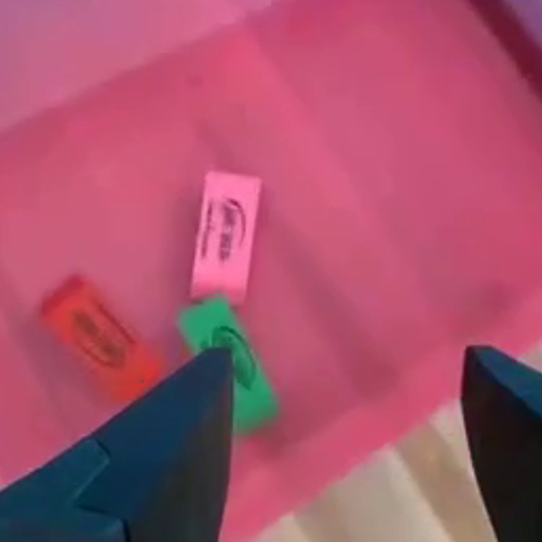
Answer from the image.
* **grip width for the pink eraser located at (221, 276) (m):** 0.020
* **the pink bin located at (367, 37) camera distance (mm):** 300
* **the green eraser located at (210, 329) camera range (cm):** 25.1
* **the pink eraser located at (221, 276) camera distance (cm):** 25.7
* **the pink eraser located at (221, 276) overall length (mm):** 47
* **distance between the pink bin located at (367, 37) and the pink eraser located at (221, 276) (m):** 0.127
